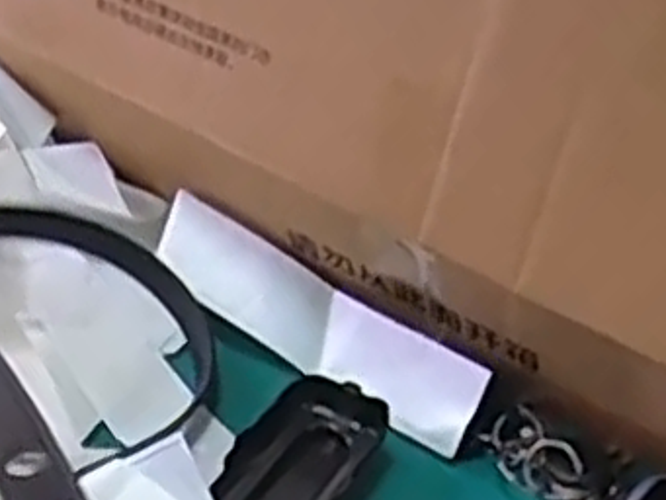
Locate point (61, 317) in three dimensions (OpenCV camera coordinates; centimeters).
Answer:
(-13.6, 3.4, 60.3)

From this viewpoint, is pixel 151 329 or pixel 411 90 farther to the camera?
pixel 151 329

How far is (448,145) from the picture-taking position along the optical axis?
51.8cm

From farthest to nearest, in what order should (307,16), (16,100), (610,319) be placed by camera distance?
1. (16,100)
2. (307,16)
3. (610,319)

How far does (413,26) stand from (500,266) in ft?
0.354

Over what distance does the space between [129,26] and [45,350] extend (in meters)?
0.166

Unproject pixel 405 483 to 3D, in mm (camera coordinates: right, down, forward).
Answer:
(34, 110, 565)

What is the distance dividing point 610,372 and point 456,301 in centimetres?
8.0

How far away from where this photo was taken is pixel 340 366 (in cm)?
59.6

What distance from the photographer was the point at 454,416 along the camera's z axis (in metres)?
0.571

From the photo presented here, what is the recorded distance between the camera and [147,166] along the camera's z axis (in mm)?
669

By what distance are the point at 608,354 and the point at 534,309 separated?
0.036 m

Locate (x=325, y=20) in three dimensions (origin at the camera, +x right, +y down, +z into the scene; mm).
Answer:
(-3, -100, 538)

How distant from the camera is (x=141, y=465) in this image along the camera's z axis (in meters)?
0.497

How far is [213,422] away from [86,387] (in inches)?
2.53

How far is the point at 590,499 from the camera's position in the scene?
0.548 meters

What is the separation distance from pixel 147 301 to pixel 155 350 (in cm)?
2.8

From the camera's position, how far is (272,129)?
573 mm

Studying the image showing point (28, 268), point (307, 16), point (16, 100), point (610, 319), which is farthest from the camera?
point (16, 100)

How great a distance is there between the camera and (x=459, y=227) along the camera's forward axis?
1.724ft

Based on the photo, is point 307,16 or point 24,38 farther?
point 24,38

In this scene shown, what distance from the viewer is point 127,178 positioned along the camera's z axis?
0.697 metres
